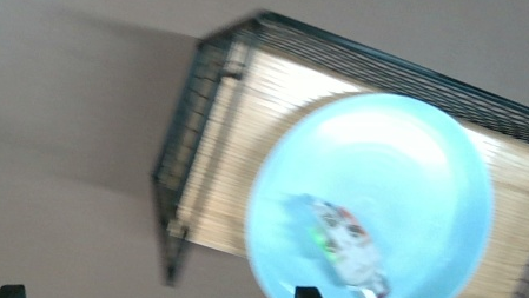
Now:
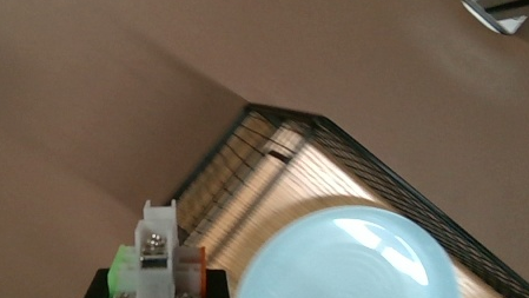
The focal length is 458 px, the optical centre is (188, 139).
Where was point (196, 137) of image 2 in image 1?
[158, 94]
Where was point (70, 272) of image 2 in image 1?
[84, 275]
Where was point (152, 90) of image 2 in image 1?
[95, 61]
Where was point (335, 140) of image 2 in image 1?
[291, 36]
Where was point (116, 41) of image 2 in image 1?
[38, 24]
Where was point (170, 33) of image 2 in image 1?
out of view
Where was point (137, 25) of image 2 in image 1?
out of view
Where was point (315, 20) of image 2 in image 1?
out of view
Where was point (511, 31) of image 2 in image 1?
out of view
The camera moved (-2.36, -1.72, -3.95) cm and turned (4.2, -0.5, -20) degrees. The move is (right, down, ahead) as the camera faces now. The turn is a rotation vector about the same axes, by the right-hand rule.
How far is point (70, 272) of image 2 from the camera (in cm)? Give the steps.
Match in image 1: (84, 275)
Lens distortion: small
With the camera's turn undone = (84, 275) rotated by (-4.2, 0.5, 20) degrees = (39, 267)
Parallax in x = 39 - 70 = -31 px
Pixels from centre = 39 - 188 = -149 px
Depth = (focal length * move right - pixels from centre * move ahead) / parallax = (458 * (-2.36) - (-149) * (-3.95)) / (-31) = (-1080.88 - 588.55) / (-31) = -1669.43 / (-31) = 53.9 cm
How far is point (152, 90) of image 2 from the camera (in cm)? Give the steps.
Match in image 1: (95, 61)
Lens distortion: small
With the camera's turn undone = (95, 61) rotated by (-4.2, 0.5, 20) degrees = (126, 69)
Parallax in x = 126 - 152 = -26 px
Pixels from centre = 126 - 188 = -62 px
Depth = (focal length * move right - pixels from centre * move ahead) / parallax = (458 * (-2.36) - (-62) * (-3.95)) / (-26) = (-1080.88 - 244.9) / (-26) = -1325.78 / (-26) = 51.0 cm
